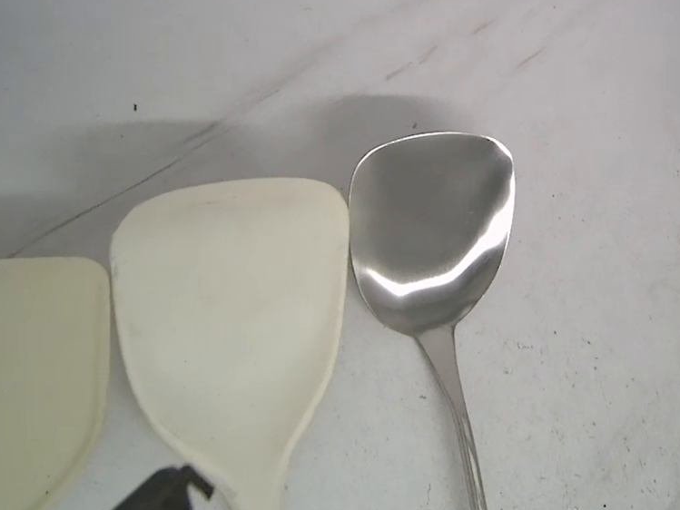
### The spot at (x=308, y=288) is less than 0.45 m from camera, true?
yes

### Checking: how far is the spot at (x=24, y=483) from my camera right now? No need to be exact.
About 0.25 m.

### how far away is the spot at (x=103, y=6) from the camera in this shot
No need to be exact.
0.30 m, roughly.

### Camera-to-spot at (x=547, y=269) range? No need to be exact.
Its depth is about 0.36 m.

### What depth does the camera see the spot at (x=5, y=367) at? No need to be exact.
The camera is 0.23 m from the spot at (x=5, y=367).

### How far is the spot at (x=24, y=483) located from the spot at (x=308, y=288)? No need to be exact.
Roughly 0.11 m in a straight line.

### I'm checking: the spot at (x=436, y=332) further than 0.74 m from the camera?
no

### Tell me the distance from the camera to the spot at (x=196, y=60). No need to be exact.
Roughly 0.31 m from the viewpoint.

